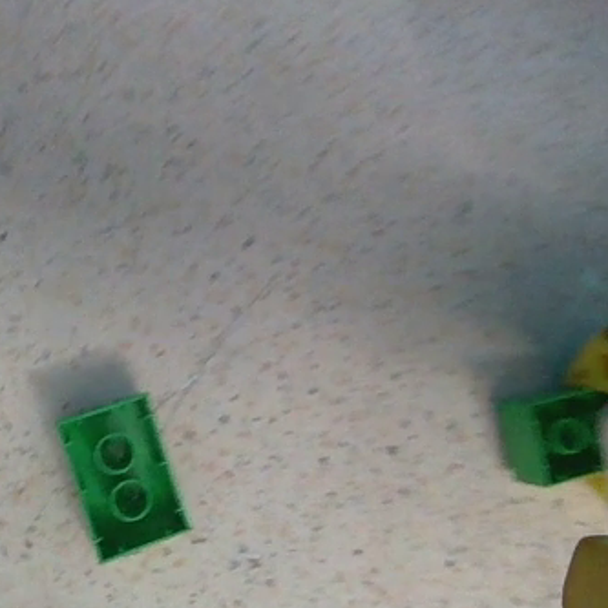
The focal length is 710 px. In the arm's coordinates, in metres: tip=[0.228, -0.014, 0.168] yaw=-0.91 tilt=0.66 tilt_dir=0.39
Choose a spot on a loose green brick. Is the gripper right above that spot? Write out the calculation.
Loose green brick: at (123, 475)
Where the gripper would land: (119, 483)
Error right in the picture: about 0.002 m
Error up in the picture: about 0.002 m
Picture right, in the arm's axes = (cos(yaw), sin(yaw)) = (cos(-0.91), sin(-0.91)) = (0.614, -0.790)
Picture up, in the arm's axes = (-sin(yaw), cos(yaw)) = (0.790, 0.614)
Move = error right * picture right + error up * picture up = 0.002 * (0.614, -0.790) + 0.002 * (0.790, 0.614) = (0.003, 0.000) m
New position = tip + move = (0.228, -0.014) + (0.003, 0.000) = (0.231, -0.014) m
Distance to move = sqrt(0.003^2 + 0.000^2) = 0.003 m
Lined up (within 0.02 m)? 0.003 < 0.02, so yes
